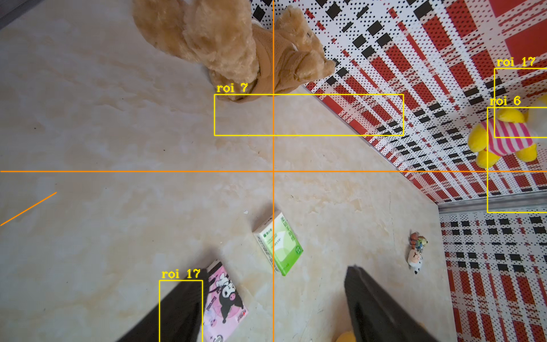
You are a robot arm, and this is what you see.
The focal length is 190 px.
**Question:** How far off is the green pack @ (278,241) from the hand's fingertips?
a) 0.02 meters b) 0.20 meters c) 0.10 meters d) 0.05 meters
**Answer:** b)

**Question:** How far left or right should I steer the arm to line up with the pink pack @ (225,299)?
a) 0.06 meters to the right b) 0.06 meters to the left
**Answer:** b)

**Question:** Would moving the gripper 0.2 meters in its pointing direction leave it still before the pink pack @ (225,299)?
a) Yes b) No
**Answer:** b)

